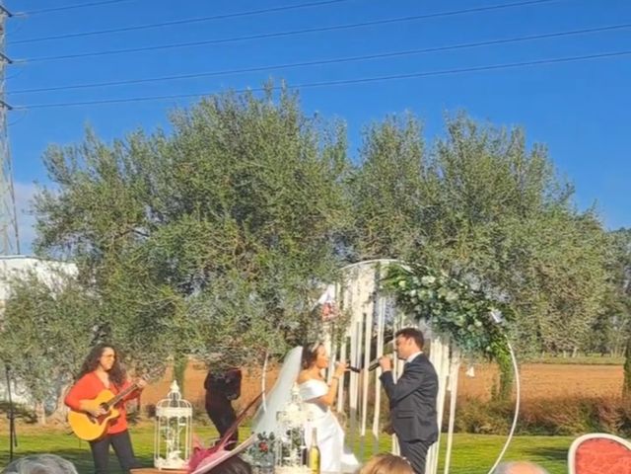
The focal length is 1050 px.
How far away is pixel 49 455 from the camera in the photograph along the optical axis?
3.77 m

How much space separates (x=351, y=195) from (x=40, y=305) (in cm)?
401

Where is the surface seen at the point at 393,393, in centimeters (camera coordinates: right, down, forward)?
(53, 106, 708)

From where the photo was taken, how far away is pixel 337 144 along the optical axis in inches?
368

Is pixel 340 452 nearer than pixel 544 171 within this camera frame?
Yes

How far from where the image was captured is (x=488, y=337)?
8.07 metres

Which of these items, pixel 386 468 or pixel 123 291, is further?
pixel 123 291

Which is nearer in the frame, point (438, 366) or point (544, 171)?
point (438, 366)

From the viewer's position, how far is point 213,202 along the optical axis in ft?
29.4

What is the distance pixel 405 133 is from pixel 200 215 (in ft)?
7.04

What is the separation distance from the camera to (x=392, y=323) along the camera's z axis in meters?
8.70

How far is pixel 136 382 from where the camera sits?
7.75m

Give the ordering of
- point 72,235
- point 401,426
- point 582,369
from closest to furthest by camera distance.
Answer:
point 401,426
point 72,235
point 582,369

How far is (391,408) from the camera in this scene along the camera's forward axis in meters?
7.18

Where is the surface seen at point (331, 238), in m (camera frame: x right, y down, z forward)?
(0.14, 0.01, 8.98)

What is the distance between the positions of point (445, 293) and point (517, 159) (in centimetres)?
225

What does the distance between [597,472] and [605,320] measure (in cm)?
2881

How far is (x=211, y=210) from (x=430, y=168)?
211 cm

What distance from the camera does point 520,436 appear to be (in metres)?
18.3

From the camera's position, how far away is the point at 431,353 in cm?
826

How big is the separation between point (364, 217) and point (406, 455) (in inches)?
103

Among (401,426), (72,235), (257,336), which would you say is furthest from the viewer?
(72,235)

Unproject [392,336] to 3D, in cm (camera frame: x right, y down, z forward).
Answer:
(65, 83, 877)
